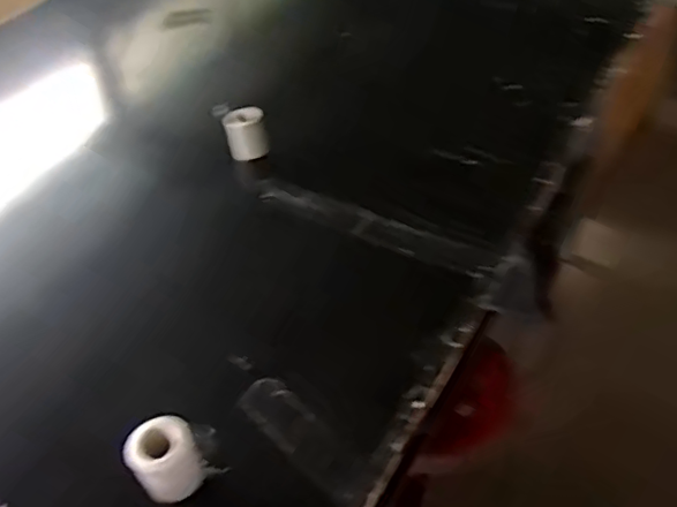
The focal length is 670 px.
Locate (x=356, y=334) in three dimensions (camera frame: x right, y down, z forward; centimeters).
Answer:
(2.8, 12.2, 100.4)

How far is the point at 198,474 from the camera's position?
622mm

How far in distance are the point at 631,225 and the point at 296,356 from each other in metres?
1.850

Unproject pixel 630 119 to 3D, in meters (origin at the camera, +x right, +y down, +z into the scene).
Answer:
(0.840, -0.387, 1.923)

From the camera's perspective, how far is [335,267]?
3.184 feet

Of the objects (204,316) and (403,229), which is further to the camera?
(204,316)

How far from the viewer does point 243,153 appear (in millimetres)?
972

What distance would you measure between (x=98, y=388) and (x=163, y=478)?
0.571 m

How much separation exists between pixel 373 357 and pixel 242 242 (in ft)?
0.861

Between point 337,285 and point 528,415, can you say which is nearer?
point 337,285

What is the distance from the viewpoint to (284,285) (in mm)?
977

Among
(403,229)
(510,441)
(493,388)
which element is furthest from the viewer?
(510,441)

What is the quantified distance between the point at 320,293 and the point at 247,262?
116 millimetres

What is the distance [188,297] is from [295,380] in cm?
21.0

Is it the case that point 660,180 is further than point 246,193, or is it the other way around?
point 660,180

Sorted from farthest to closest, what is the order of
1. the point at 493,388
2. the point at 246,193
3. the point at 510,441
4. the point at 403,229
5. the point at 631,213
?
the point at 631,213 → the point at 510,441 → the point at 493,388 → the point at 246,193 → the point at 403,229

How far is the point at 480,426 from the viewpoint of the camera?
133.2 cm

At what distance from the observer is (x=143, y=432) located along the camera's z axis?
61.0 centimetres

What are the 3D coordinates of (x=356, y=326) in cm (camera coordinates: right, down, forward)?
(2.8, 11.0, 100.1)

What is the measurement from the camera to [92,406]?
3.474ft

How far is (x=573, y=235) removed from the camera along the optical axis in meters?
1.981

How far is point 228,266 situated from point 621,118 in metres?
1.386

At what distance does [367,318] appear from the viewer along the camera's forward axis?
1001mm
